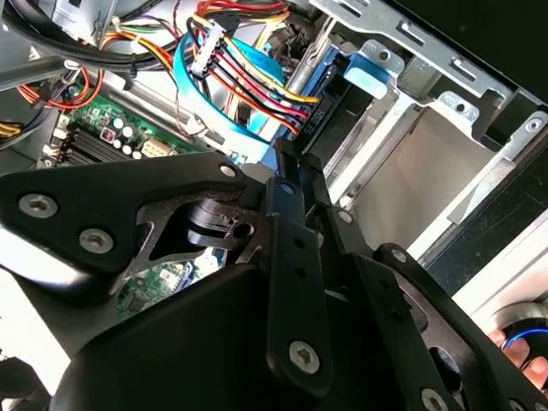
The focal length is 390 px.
Depth of the surface at column 146, row 185 from the viewer?
1: 0.150 m
2: 0.091 m
3: 0.409 m
4: 0.248 m
2

For this image, determine the depth of the surface at column 359, row 202.
1: 0.333 m
2: 0.214 m
1

Tell me the distance from the camera to the surface at column 524, row 172.
1: 0.145 m
2: 0.100 m
1

distance the surface at column 146, row 185 and the surface at column 387, row 298
1: 0.035 m
2: 0.062 m
2

Say the depth of the surface at column 427, row 133.
1: 1.949 m
2: 0.522 m
3: 1.009 m
4: 0.270 m
4

camera to the surface at column 414, row 75 distance pls
1: 0.156 m
2: 0.080 m
1

